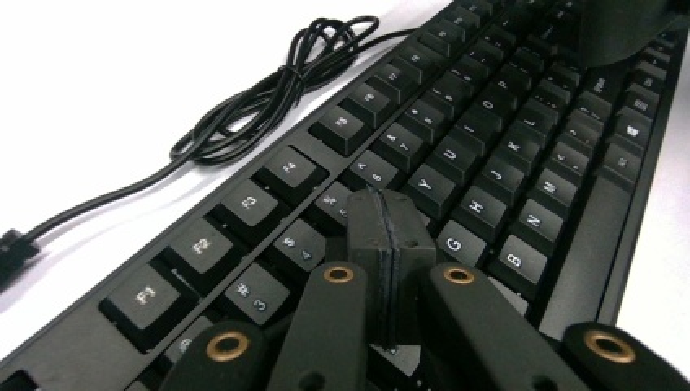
Q1. Estimate the camera's range to point (82, 98). In cm, please.
A1. Close to 15.7 centimetres.

Q2. Check the photo: how much farther is point (534, 96) than point (140, 310), in cm?
A2. About 7.4 centimetres further away.

Q3. Which is nearest the camera out of point (378, 69) and point (176, 253)?
A3. The nearer one is point (176, 253).

